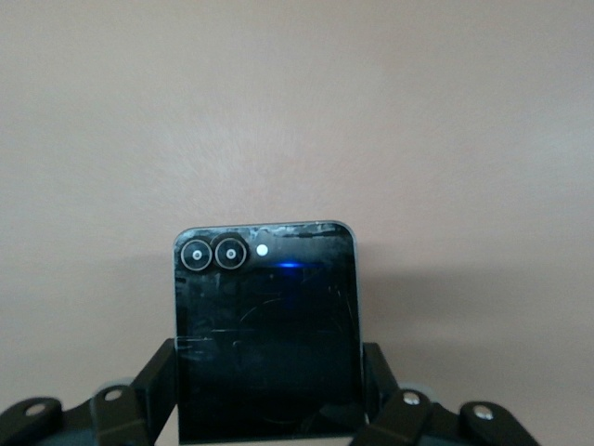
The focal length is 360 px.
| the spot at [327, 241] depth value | 14.4 centimeters |
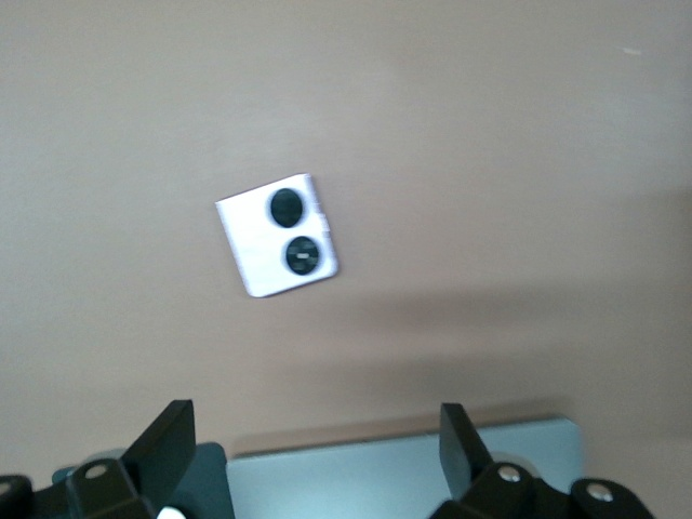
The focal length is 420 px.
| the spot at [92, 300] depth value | 36.4 centimeters |
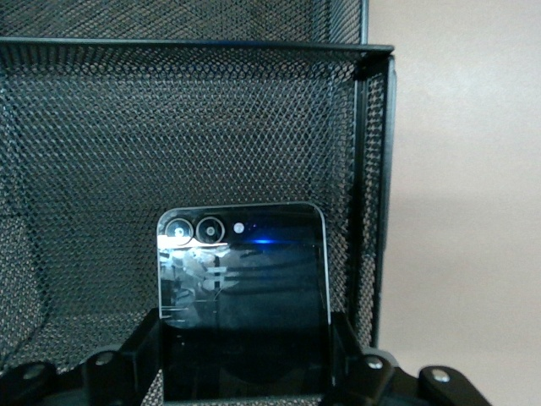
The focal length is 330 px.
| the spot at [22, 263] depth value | 26.6 centimeters |
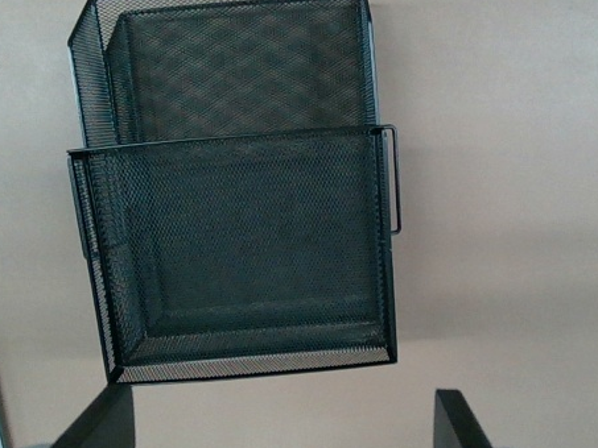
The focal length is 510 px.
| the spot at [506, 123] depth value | 53.6 centimeters |
